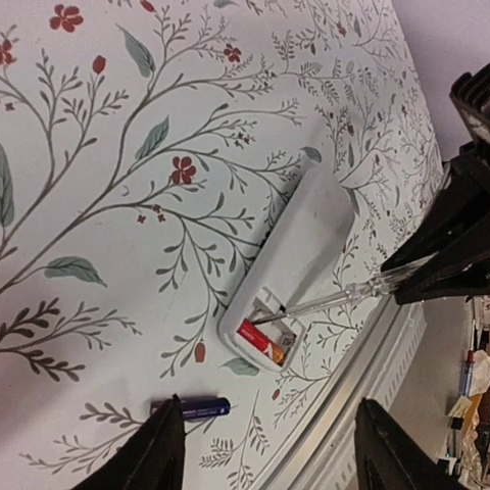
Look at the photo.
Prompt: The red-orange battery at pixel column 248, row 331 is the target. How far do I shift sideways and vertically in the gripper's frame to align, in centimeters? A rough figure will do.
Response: Left 1 cm, down 3 cm.

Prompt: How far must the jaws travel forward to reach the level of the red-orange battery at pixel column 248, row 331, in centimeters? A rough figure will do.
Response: 8 cm.

